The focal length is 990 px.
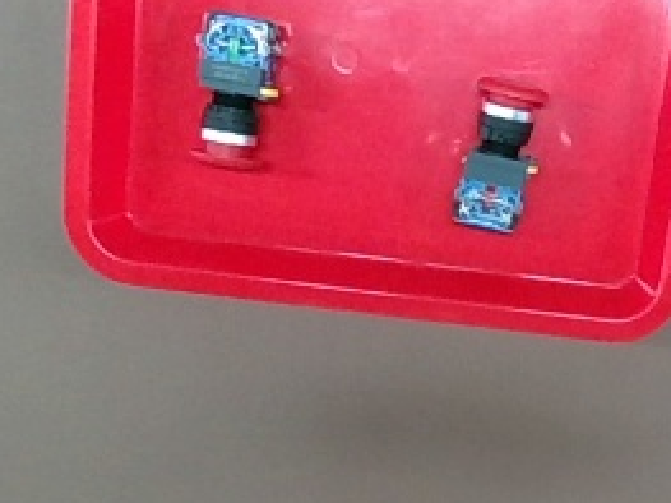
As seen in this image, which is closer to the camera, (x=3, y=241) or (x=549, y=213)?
(x=549, y=213)

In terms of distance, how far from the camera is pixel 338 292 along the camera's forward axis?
0.539 meters

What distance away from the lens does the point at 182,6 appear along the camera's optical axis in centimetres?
55.3

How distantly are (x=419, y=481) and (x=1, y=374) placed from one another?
0.249m

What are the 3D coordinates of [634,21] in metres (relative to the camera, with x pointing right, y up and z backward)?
(0.159, 0.124, -0.515)

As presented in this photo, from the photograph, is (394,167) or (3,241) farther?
(3,241)

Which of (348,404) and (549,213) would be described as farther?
(348,404)

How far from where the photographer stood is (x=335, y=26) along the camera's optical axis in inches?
21.33

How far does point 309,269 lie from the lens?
1.817 ft

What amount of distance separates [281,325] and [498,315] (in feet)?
0.418

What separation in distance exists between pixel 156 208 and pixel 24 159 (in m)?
0.077

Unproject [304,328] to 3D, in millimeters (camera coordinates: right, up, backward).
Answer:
(-16, -44, -576)

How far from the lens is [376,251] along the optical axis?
0.561 meters

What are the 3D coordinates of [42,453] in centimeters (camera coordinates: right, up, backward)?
(-16.9, -11.9, -61.6)

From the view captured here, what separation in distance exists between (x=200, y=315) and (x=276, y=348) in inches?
1.85

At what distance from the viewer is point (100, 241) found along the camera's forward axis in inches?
21.84

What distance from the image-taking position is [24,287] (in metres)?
0.598

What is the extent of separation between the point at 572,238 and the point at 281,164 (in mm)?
166

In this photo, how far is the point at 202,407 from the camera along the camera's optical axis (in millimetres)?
595

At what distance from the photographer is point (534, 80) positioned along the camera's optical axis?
53.0 centimetres

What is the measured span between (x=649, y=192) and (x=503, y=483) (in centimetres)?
19.1
